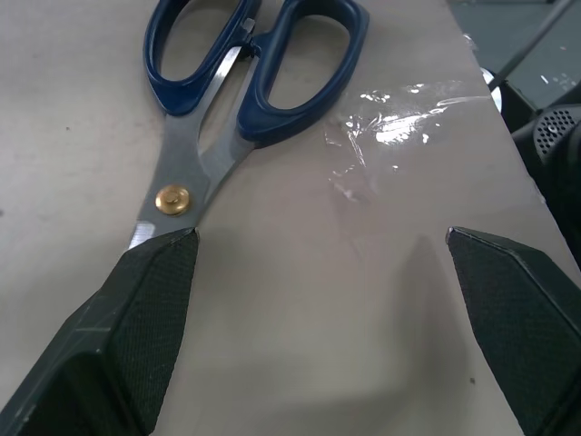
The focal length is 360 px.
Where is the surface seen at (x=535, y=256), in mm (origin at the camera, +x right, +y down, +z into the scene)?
(49, 8, 72)

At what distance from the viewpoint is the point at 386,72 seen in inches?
5.15

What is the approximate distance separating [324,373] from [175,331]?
38mm

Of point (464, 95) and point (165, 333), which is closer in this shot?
point (165, 333)

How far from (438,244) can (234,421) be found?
73 millimetres

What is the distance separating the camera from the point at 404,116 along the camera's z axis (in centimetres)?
12.4

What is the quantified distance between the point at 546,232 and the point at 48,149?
0.157 metres

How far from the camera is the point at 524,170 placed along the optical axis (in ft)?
0.392

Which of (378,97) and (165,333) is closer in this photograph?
(165,333)

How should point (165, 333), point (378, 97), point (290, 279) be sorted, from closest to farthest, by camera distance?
1. point (165, 333)
2. point (290, 279)
3. point (378, 97)

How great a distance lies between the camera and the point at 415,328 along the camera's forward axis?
95mm

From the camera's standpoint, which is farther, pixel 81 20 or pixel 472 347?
pixel 81 20

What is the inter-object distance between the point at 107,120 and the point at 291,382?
0.098 metres

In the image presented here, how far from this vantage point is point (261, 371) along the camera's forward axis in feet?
0.290

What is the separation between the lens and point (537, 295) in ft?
0.212

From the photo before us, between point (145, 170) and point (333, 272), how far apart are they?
64 mm

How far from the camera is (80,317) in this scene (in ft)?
0.198

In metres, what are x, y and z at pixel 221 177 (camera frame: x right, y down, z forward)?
(-0.021, -0.012, 0.108)

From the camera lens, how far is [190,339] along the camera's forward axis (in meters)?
0.090

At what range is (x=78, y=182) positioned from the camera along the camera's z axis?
107 millimetres

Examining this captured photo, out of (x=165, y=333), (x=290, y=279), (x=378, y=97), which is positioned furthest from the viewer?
(x=378, y=97)

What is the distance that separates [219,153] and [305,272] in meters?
0.045

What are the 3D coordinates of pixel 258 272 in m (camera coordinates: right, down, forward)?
(-0.009, 0.015, 0.099)
